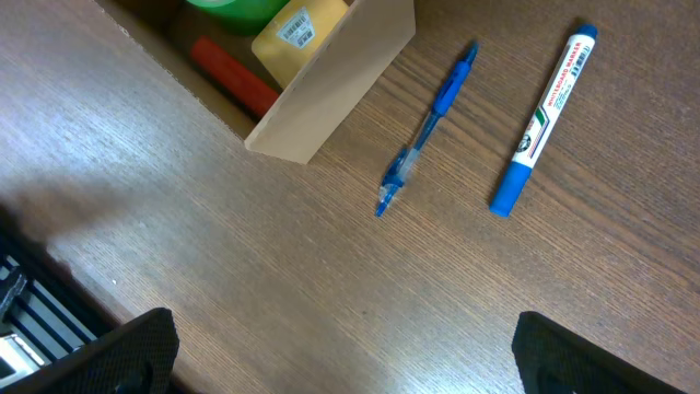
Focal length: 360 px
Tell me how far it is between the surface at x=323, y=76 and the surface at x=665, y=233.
The distance is about 24.9 centimetres.
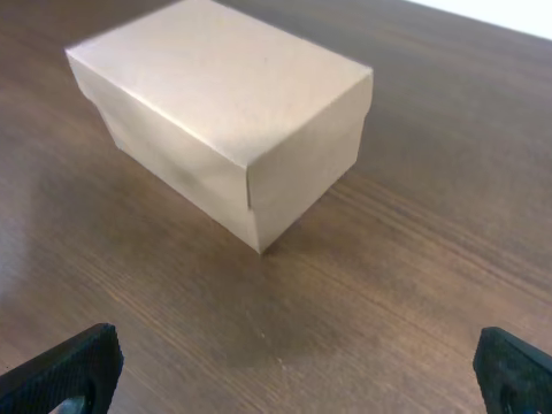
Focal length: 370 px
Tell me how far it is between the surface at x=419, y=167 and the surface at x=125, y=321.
The distance is about 28.0 centimetres.
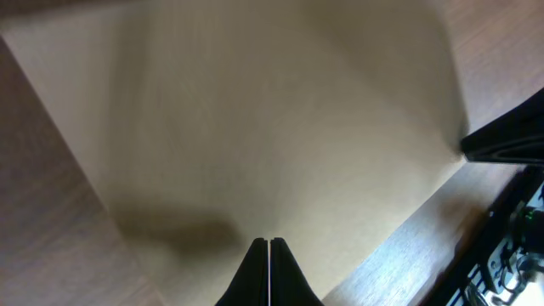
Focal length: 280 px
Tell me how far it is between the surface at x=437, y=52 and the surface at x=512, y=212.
The distance is about 25.9 centimetres.
